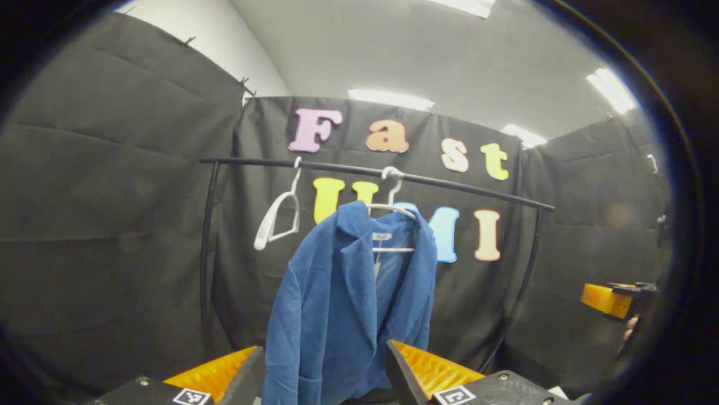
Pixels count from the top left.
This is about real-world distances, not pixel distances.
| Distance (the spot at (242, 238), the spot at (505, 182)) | 1631 mm |
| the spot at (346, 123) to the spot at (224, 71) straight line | 926 mm |
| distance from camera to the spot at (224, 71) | 1110 mm |
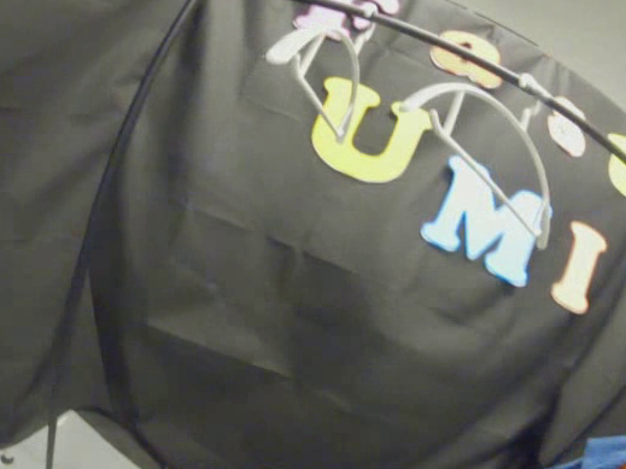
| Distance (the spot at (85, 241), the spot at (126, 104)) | 665 mm |
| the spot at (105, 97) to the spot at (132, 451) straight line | 1252 mm |
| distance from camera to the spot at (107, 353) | 1061 mm |
